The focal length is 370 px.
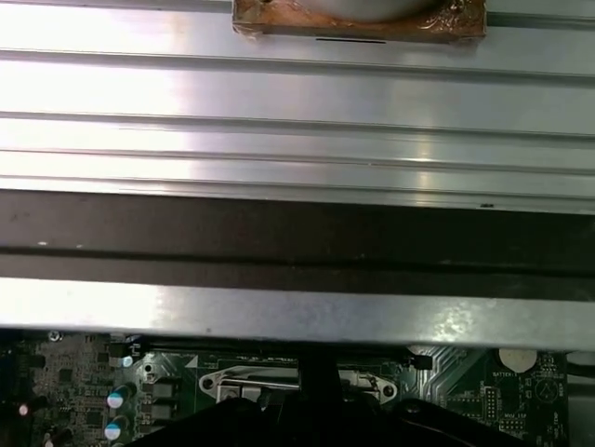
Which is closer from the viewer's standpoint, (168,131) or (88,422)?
(88,422)

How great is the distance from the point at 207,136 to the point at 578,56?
24.3 centimetres

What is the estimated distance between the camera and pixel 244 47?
23.2 centimetres

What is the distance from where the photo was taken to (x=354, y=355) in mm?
193

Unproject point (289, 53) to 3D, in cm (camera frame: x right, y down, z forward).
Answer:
(-0.4, -11.0, 23.2)

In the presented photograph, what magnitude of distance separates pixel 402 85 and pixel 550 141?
0.103m

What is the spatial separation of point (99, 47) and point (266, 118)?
11.5 centimetres

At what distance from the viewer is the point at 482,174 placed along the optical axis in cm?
23.4

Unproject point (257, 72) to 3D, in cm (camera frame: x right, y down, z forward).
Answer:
(-2.4, -9.8, 23.2)

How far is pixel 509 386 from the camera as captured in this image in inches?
7.62

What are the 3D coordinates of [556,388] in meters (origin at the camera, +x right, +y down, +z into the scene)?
(0.139, 0.086, 0.194)

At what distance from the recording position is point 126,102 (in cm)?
22.9

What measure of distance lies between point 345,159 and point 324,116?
3.0 cm

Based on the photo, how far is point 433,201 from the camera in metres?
0.233

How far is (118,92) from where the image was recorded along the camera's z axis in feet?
0.752

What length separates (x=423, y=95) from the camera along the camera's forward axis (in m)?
0.233

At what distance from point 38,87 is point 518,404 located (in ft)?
1.095

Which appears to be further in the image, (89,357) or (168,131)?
(168,131)

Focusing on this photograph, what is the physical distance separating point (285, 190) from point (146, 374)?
13.0 centimetres

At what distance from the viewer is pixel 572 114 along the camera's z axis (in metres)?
0.234

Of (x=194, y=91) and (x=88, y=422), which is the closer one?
(x=88, y=422)
